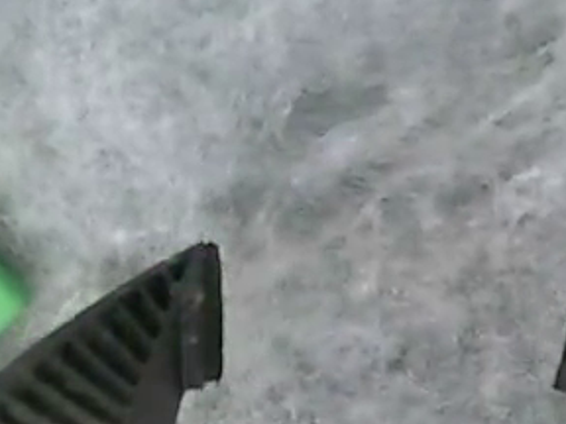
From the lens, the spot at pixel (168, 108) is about 13.8 centimetres away.
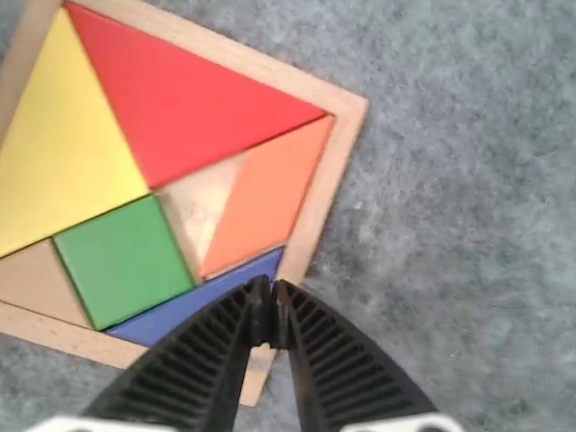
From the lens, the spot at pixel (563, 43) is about 18.4 centimetres away.
